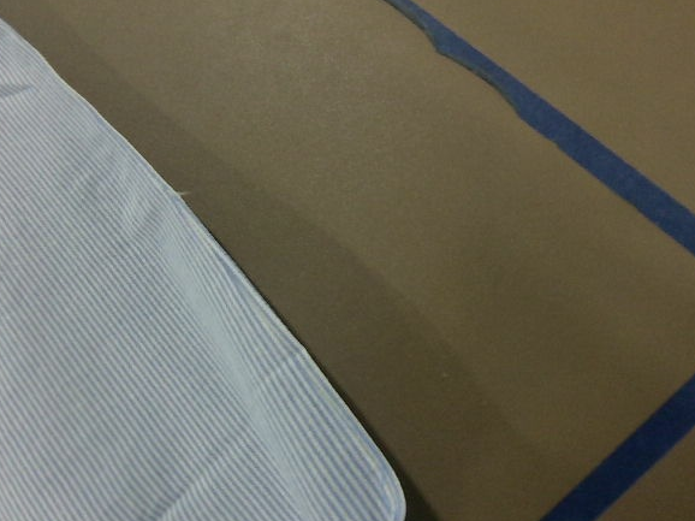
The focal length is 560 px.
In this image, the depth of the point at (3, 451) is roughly 222 millimetres.
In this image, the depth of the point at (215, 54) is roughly 240 millimetres.
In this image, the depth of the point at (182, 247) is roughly 223 millimetres.
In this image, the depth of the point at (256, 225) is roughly 218 millimetres.
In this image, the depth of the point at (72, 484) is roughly 211 millimetres.
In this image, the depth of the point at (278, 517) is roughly 185 millimetres.
